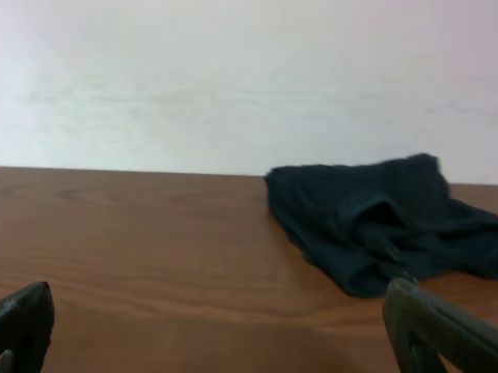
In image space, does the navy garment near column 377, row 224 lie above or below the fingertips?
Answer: In the picture, the navy garment near column 377, row 224 is above the fingertips.
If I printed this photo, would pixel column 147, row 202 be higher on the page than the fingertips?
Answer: Yes.
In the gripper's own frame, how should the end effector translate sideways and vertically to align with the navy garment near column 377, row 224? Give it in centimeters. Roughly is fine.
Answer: Shift 18 cm right and 13 cm down.
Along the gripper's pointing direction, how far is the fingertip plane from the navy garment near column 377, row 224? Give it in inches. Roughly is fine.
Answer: The navy garment near column 377, row 224 is 10 in ahead.
